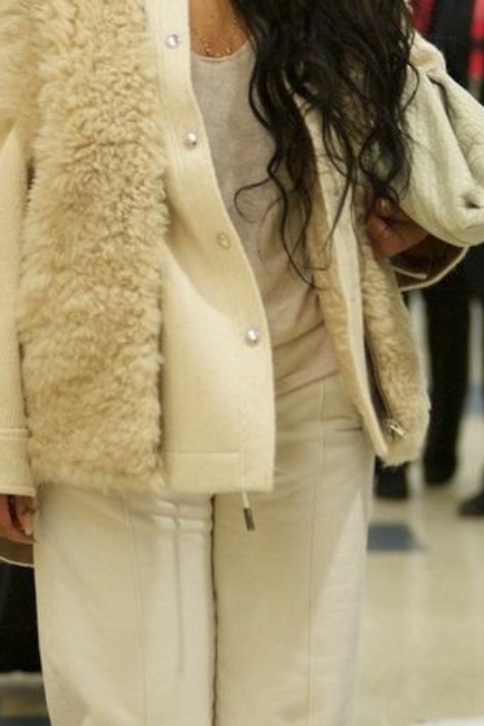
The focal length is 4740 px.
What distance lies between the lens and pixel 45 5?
5.73m

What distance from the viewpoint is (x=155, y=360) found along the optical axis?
567 centimetres

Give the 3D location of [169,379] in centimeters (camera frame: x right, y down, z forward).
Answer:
(-9, 2, 572)

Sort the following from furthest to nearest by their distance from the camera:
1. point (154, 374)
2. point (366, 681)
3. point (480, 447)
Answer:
point (480, 447) > point (366, 681) > point (154, 374)

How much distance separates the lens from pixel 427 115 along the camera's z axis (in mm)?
5948

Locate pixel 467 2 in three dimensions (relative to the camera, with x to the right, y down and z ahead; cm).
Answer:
(68, -108, 1426)

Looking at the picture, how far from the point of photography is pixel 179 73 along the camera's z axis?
225 inches

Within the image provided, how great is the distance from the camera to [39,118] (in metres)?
5.77

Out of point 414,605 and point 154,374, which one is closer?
point 154,374

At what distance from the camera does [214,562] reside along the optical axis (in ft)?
19.3

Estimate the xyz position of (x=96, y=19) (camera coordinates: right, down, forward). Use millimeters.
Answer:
(-175, -414, 5714)

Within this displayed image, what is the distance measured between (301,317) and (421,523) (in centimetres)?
819

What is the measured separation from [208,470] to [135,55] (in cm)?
51

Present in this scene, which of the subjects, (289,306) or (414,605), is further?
(414,605)

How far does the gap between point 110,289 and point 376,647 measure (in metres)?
5.69

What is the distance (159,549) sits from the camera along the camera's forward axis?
5755 mm

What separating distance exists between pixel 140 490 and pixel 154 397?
0.12m

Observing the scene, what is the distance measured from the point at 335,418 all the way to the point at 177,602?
0.31m

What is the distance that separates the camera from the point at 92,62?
5.69 meters

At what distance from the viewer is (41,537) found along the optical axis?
5.89m

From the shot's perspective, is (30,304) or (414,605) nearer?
(30,304)

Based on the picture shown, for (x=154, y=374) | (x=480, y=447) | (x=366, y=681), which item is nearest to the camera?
(x=154, y=374)

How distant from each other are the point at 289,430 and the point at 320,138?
1.24 feet
